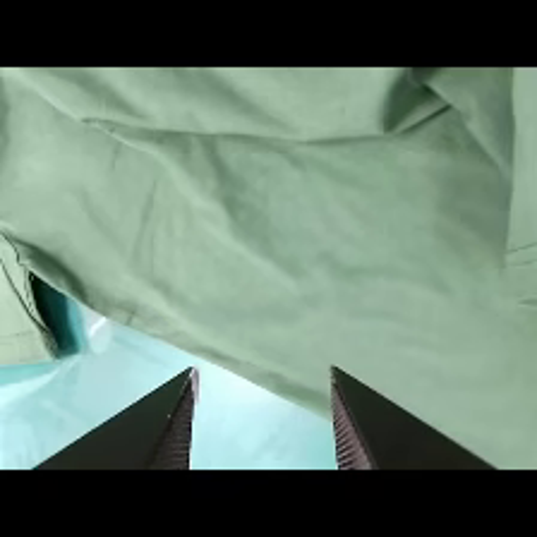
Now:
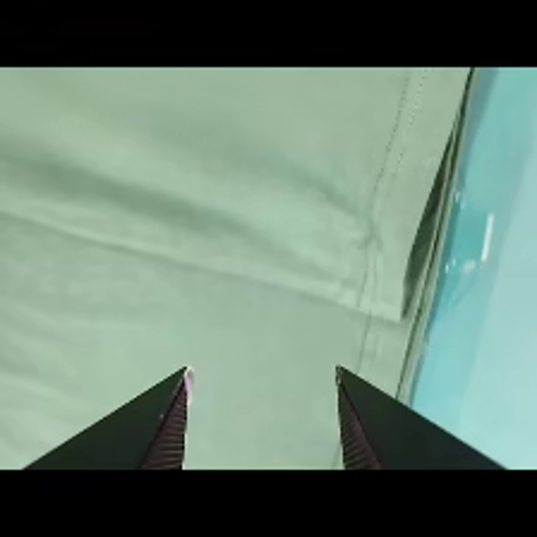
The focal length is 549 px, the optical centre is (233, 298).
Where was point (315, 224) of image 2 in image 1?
out of view
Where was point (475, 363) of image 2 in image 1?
out of view
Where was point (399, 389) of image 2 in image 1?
out of view
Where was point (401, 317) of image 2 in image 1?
out of view
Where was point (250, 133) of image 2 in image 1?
out of view
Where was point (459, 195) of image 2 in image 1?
out of view
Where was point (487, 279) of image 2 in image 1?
out of view
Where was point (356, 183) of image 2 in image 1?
out of view
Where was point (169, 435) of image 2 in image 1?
on the gripper
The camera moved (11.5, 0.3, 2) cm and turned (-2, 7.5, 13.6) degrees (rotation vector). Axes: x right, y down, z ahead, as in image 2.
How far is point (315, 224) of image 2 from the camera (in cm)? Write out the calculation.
Match in image 1: out of view, so can't triangulate
Depth ≈ 28.2 cm
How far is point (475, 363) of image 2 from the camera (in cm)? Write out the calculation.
Match in image 1: out of view, so can't triangulate
Depth ≈ 28.4 cm
